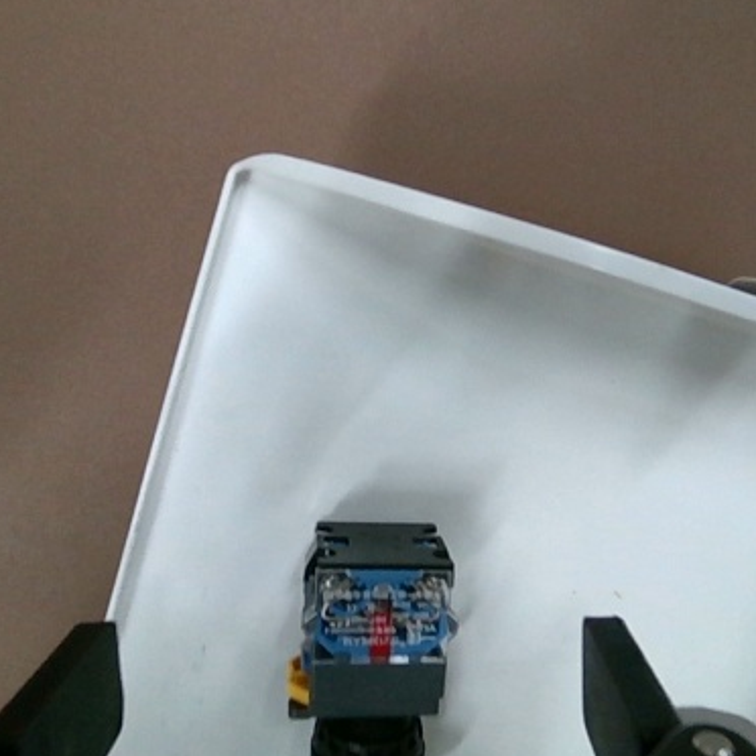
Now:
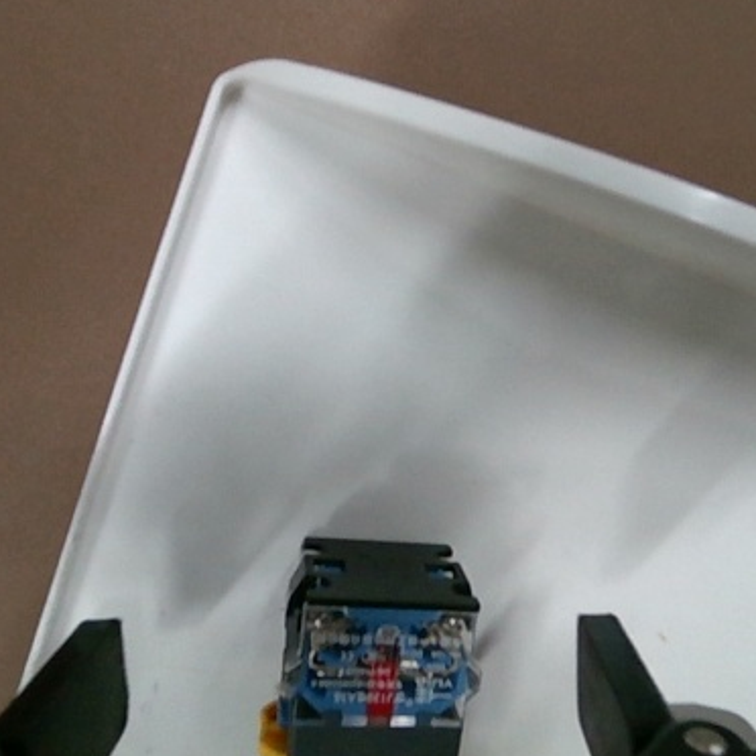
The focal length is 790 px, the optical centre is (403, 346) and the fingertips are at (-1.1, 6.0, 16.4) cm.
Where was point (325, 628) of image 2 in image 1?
[333, 587]
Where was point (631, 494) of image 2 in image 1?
[587, 478]
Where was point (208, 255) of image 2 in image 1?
[230, 299]
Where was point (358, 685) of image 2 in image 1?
[361, 631]
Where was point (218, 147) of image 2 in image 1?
[233, 218]
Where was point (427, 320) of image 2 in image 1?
[410, 342]
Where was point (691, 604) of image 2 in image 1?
[644, 568]
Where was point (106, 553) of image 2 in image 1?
[160, 546]
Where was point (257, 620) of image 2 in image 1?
[282, 587]
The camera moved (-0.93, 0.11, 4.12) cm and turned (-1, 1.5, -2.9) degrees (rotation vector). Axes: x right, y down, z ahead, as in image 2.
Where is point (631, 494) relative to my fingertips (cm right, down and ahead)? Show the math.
In image 1: (587, 478)
Lens distortion: small
With the camera's turn undone = (587, 478) rotated by (1, -1.5, 2.9) degrees = (558, 472)
Disparity in x = 558 - 631 = -73 px
Pixels from centre = 558 - 403 = 155 px
Depth = (focal length * move right - pixels from centre * move ahead) / disparity = (790 * (-0.93) - 155 * 4.12) / (-73) = (-734.7 - 638.6) / (-73) = -1373.3 / (-73) = 18.8 cm
Right of the camera = (x - centre x) * depth / focal length = (631 - 403) * 18.8 / 790 = 5.4 cm
Down from the camera = (y - centre y) * depth / focal length = (494 - 346) * 18.8 / 790 = 3.5 cm
Offset = (right, down, depth) - fingertips = (5.4, 3.5, 18.8) - (-1.1, 6.0, 16.4) = (6.5, -2.5, 2.4) cm
Between the fingers? no
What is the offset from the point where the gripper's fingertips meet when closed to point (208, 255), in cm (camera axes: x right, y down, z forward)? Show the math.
In image 1: (230, 299)
Lens distortion: small
With the camera's turn undone = (230, 299) rotated by (1, -1.5, 2.9) degrees = (211, 276)
Disparity in y = 276 - 255 = 21 px
Pixels from centre = 276 - 346 = -70 px
Depth = (focal length * move down - pixels from centre * move ahead) / disparity = (790 * 0.11 - (-70) * 4.12) / 21 = (86.9 - (-288.4)) / 21 = 375.3 / 21 = 17.9 cm
Right of the camera = (x - centre x) * depth / focal length = (208 - 403) * 17.9 / 790 = -4.4 cm
Down from the camera = (y - centre y) * depth / focal length = (255 - 346) * 17.9 / 790 = -2.1 cm
Offset = (right, down, depth) - fingertips = (-4.4, -2.1, 17.9) - (-1.1, 6.0, 16.4) = (-3.3, -8.1, 1.5) cm
Between the fingers? no
